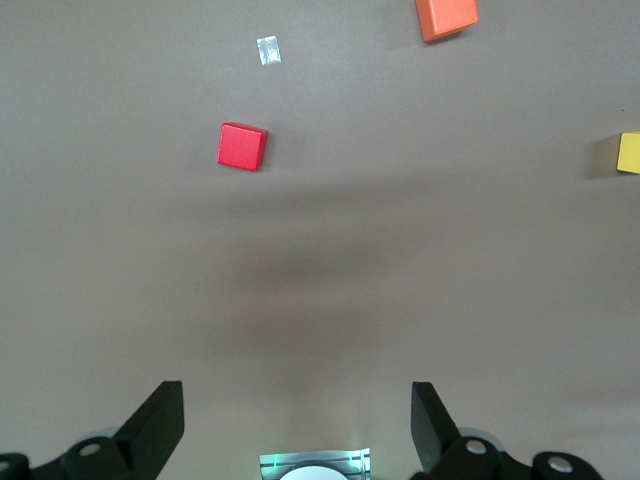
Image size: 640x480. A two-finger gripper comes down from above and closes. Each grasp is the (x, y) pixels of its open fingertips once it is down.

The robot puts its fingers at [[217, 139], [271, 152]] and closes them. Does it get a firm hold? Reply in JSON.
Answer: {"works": true}

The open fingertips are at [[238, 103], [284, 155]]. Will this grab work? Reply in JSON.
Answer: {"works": false, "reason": "slips"}

